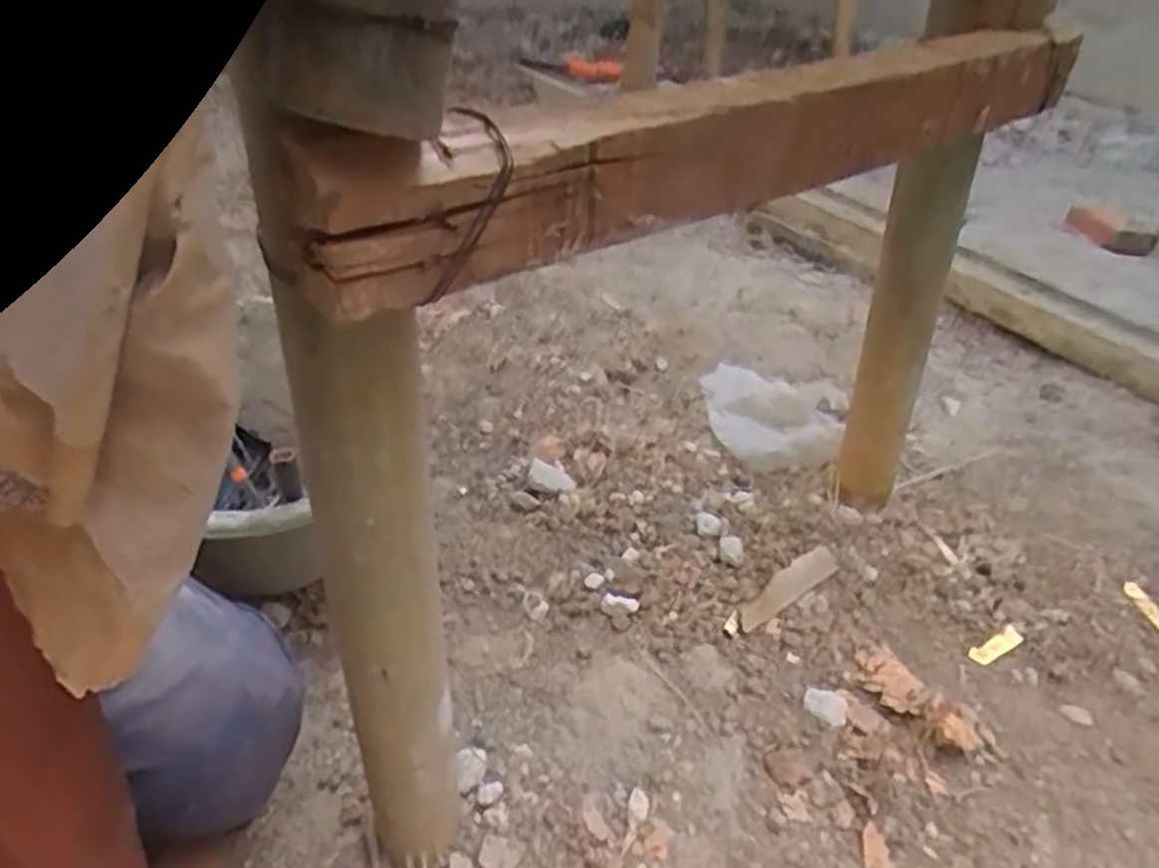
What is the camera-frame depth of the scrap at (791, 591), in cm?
70.4
